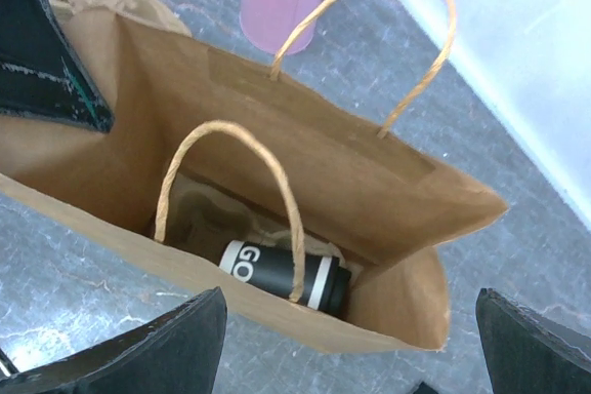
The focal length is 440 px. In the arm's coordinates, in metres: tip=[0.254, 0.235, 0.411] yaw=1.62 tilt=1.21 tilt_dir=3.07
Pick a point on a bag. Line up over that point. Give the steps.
Bag: pixel (144, 71)
Where the gripper would land: (256, 360)
Gap right in the picture ≈ -0.103 m
Gap up in the picture ≈ 0.166 m
Picture right, in the arm's axes = (cos(yaw), sin(yaw)) = (cos(1.62), sin(1.62)) = (-0.049, 0.999)
Picture up, in the arm's axes = (-sin(yaw), cos(yaw)) = (-0.999, -0.049)
Move = gap right * picture right + gap up * picture up = -0.103 * (-0.049, 0.999) + 0.166 * (-0.999, -0.049) = (-0.161, -0.111) m
Target = tip + move = (0.254, 0.235) + (-0.161, -0.111) = (0.093, 0.124) m
Length of the move = sqrt((-0.161)^2 + (-0.111)^2) = 0.196 m
Lined up before the move (within 0.02 m)? 0.196 >= 0.02, so no
